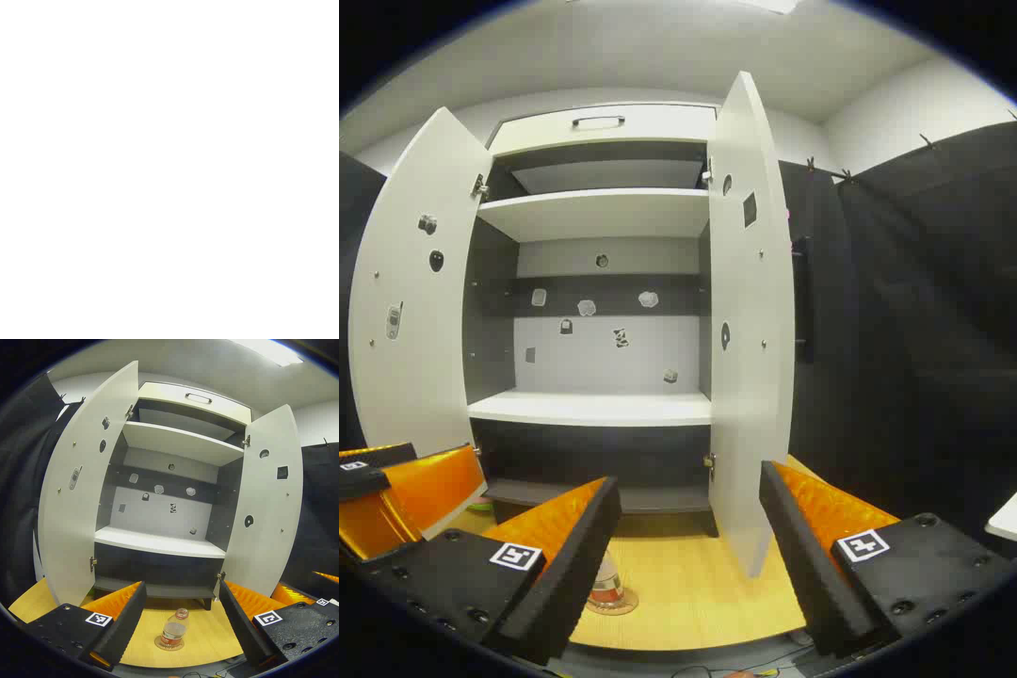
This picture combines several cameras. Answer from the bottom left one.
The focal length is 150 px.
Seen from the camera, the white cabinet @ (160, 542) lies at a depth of 54 centimetres.
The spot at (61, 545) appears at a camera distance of 23 centimetres.
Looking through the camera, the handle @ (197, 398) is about 45 centimetres away.
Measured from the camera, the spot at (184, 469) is 74 centimetres away.
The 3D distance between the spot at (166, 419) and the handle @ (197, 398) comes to 21 centimetres.
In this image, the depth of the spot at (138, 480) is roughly 71 centimetres.
